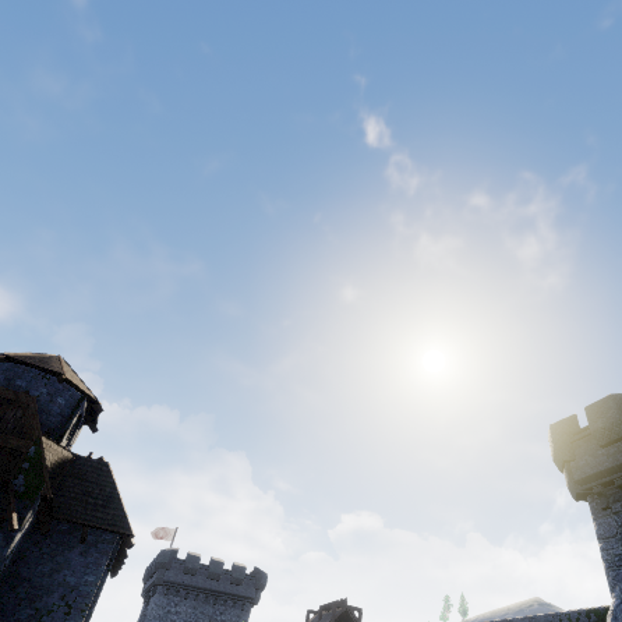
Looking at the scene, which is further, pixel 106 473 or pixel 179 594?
pixel 179 594

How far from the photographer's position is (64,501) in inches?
695

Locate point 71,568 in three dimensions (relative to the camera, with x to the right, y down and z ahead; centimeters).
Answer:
(-881, 968, 1641)

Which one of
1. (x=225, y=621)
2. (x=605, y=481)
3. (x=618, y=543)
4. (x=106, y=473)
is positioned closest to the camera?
(x=618, y=543)

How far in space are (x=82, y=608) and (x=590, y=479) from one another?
20052mm

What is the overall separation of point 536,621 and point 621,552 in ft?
24.5

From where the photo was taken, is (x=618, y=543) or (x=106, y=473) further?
(x=106, y=473)

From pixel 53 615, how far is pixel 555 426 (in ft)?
69.6

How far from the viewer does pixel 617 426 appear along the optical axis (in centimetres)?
1623

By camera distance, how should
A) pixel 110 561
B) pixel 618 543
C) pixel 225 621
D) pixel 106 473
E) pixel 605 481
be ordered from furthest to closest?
pixel 225 621
pixel 106 473
pixel 110 561
pixel 605 481
pixel 618 543

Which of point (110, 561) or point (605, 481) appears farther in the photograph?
point (110, 561)

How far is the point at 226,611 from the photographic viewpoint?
4427 cm

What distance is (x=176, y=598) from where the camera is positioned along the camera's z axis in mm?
43406

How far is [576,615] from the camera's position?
17.6 m

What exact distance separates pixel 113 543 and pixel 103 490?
94.6 inches

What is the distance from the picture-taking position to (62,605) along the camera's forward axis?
615 inches

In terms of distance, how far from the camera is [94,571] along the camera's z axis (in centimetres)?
1659

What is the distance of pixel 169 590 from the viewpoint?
1718 inches

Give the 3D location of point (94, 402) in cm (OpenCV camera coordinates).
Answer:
(-1040, 464, 2219)

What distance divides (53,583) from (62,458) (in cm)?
516

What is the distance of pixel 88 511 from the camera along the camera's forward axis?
1763 cm

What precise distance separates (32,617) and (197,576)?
34.5m

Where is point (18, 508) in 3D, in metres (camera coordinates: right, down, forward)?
(-9.29, 6.46, 14.50)
